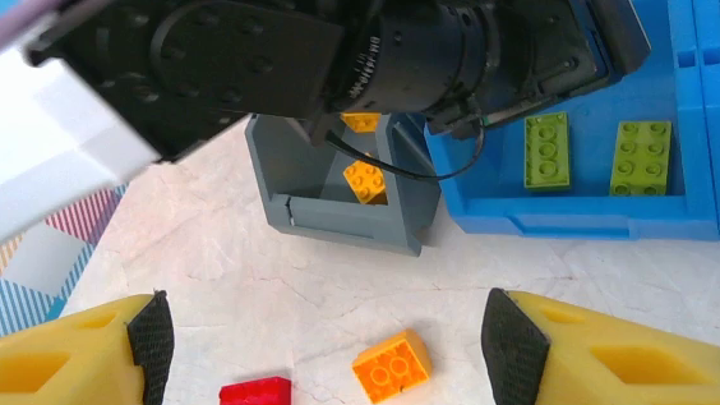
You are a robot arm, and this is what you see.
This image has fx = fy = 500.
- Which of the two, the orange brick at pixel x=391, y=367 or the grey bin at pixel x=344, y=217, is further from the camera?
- The grey bin is farther.
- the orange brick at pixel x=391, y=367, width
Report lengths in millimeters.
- It's about 35 mm across.
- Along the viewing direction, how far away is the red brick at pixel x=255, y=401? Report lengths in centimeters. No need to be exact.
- That's 41 cm.
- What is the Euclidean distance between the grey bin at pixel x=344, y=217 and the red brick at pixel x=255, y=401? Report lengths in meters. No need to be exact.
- The distance is about 0.17 m.
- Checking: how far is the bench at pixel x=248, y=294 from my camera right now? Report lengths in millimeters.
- Roughly 503 mm from the viewpoint.
